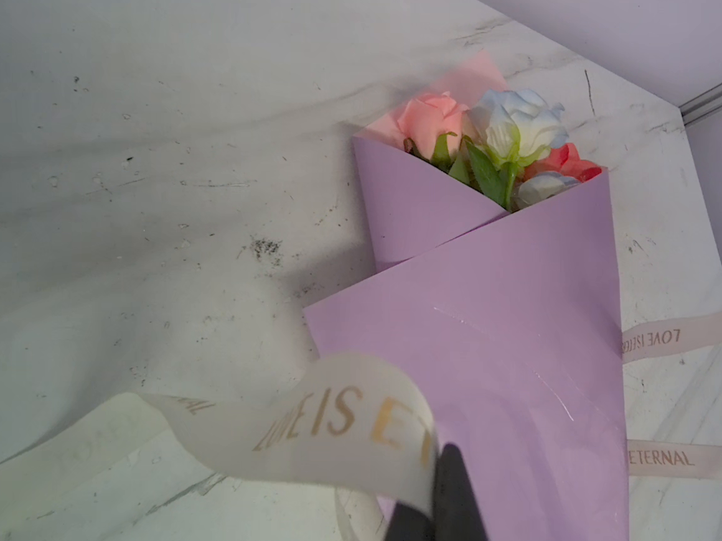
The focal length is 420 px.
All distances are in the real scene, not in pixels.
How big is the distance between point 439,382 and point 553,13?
475 mm

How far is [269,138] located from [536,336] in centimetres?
25.2

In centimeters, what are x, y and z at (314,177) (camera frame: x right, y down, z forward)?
(-3.2, -6.6, 32.5)

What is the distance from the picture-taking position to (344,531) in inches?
11.08

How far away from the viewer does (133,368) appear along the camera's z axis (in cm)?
25.9

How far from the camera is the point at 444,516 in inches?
2.94

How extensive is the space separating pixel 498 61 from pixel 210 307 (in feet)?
1.264

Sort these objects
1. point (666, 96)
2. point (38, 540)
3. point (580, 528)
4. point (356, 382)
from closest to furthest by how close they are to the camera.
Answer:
point (356, 382)
point (38, 540)
point (580, 528)
point (666, 96)

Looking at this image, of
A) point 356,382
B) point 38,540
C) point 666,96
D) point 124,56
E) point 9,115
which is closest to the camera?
point 356,382

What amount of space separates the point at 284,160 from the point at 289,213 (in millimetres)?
38

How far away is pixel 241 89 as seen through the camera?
0.316 metres

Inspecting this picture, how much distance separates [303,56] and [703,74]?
0.678 meters

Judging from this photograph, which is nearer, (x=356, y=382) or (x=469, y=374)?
(x=356, y=382)

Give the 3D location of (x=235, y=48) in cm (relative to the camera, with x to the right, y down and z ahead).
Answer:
(-9.0, -15.4, 32.2)

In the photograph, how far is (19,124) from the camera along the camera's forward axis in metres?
0.262

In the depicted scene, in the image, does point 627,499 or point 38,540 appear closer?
point 38,540

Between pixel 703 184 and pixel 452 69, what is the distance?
585mm

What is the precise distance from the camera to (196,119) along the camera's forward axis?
11.82 inches

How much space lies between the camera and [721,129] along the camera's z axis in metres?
0.631

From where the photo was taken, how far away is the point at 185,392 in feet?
0.870

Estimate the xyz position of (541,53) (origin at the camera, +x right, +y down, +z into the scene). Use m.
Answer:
(0.233, -0.262, 0.491)

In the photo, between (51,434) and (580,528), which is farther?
(580,528)

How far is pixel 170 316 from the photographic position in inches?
10.65
